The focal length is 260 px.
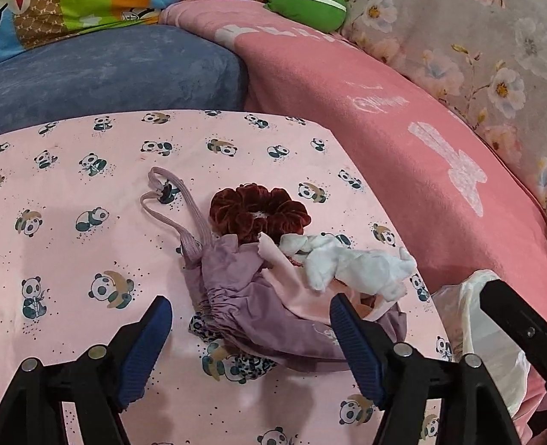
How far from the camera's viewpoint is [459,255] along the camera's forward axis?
360 millimetres

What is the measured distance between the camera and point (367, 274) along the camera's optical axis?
14.9cm

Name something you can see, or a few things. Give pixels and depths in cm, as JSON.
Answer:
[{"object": "panda-print table", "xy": [31, 290], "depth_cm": 13.4}, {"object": "blue cushion", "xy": [96, 80], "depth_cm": 33.7}, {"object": "dark red scrunchie", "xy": [259, 209], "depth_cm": 22.8}, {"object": "crumpled white tissue", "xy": [357, 267], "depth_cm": 15.2}, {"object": "purple pouch", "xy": [267, 307], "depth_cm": 13.5}, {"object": "pink blanket", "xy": [396, 140], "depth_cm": 38.8}]

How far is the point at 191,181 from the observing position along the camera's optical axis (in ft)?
0.807

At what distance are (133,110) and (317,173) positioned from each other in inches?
14.23

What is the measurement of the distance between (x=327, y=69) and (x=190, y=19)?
0.448 meters

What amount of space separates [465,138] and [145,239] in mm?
852

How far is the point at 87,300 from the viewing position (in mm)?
151

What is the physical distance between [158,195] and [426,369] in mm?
231

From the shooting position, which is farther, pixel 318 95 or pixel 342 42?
pixel 342 42

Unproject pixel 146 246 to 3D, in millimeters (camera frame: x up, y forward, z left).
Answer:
(-19, 193, 101)

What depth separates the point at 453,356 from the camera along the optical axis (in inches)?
8.82

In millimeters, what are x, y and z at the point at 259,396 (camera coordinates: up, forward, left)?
(-121, 156, 7)

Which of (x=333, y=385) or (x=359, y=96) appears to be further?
(x=359, y=96)

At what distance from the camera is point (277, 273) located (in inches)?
6.00

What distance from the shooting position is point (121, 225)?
19.5cm

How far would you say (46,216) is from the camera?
17.2cm

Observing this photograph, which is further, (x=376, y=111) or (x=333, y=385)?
(x=376, y=111)
